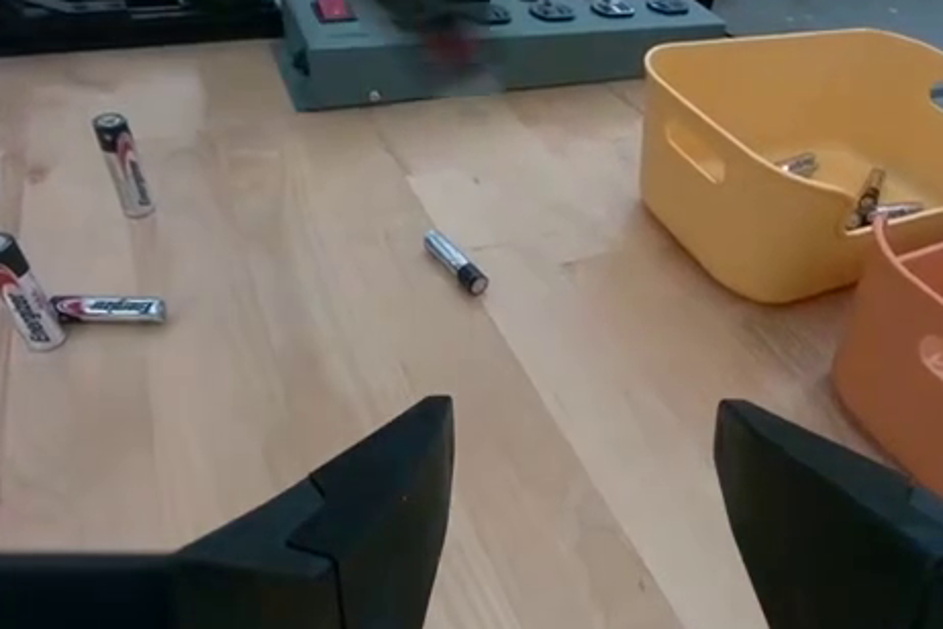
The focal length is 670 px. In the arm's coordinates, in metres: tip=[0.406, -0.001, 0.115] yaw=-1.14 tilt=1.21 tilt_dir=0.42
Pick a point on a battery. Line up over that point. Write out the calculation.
Battery: pixel (3, 266)
Spot straight below the gripper: below the image
Offset right in the image ≈ -0.190 m
Offset up in the image ≈ 0.109 m
Image right, in the arm's axes = (cos(yaw), sin(yaw)) = (cos(-1.14), sin(-1.14)) = (0.418, -0.909)
Image up, in the arm's axes = (-sin(yaw), cos(yaw)) = (0.909, 0.418)
Move = offset right * image right + offset up * image up = -0.190 * (0.418, -0.909) + 0.109 * (0.909, 0.418) = (0.020, 0.218) m
Goal = tip + move = (0.406, -0.001) + (0.020, 0.218) = (0.426, 0.217) m
Distance to move = sqrt(0.020^2 + 0.218^2) = 0.219 m
Lined up already (within 0.02 m)? 0.219 >= 0.02, so no
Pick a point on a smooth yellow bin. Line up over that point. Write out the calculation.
Smooth yellow bin: pixel (756, 99)
Spot straight below the gripper: below the image
Offset right in the image ≈ 0.129 m
Offset up in the image ≈ 0.306 m
Image right, in the arm's axes = (cos(yaw), sin(yaw)) = (cos(-1.14), sin(-1.14)) = (0.418, -0.909)
Image up, in the arm's axes = (-sin(yaw), cos(yaw)) = (0.909, 0.418)
Move = offset right * image right + offset up * image up = 0.129 * (0.418, -0.909) + 0.306 * (0.909, 0.418) = (0.332, 0.011) m
Goal = tip + move = (0.406, -0.001) + (0.332, 0.011) = (0.738, 0.010) m
Distance to move = sqrt(0.332^2 + 0.011^2) = 0.332 m
Lined up already (within 0.02 m)? 0.332 >= 0.02, so no
